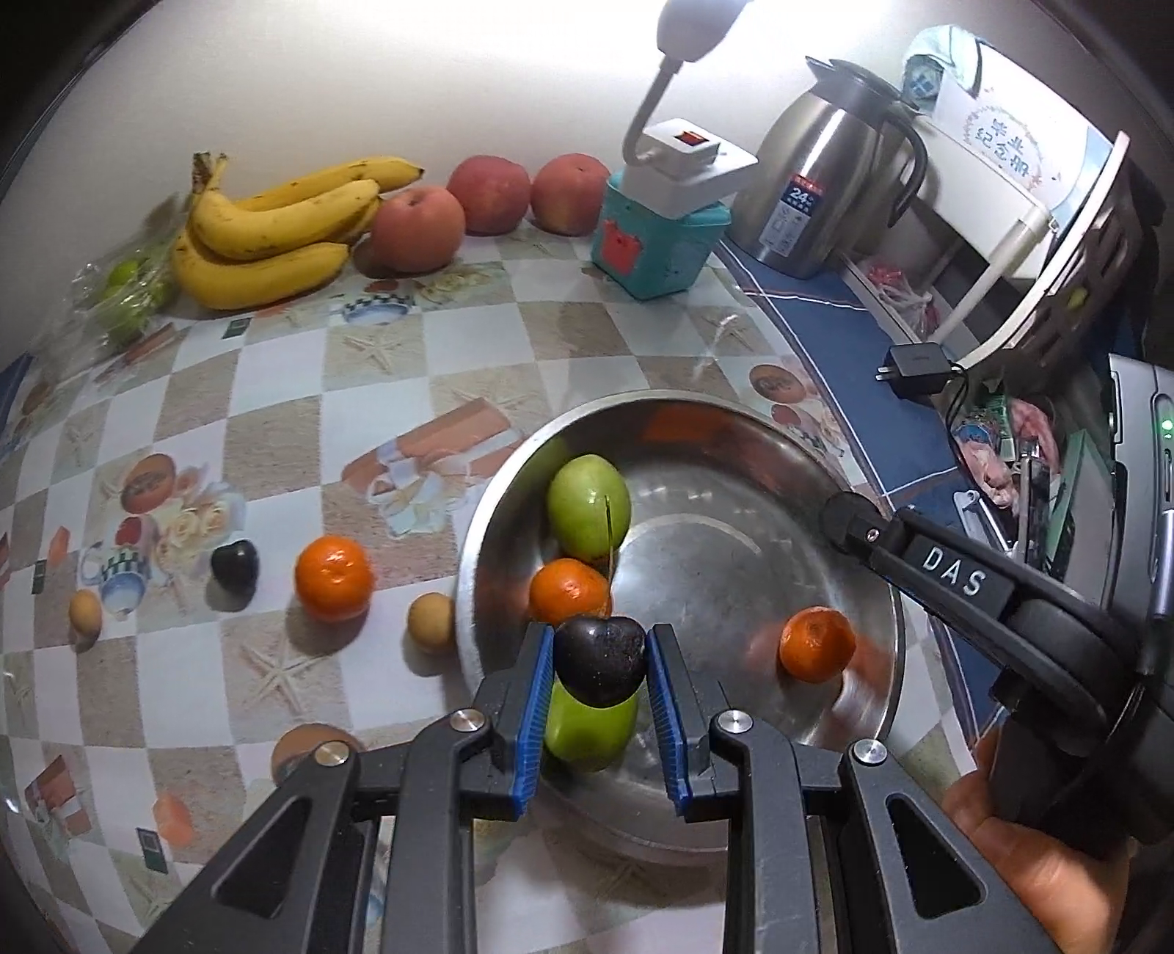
Q1. In a photo editor, should I drag the small yellow fruit at (430,614) left or right to bring it horizontally closer to the steel kettle?
A1. right

Q2. Suppose you tipped the photo onto its side so its top edge faced right. Which of the steel kettle or the small yellow fruit at (430,614) would sit nearer the left edge?
A2. the small yellow fruit

Q3. Would moving the steel kettle leftward in the camera view bring it horizontally closer to the green fruit at (588,488)?
A3. yes

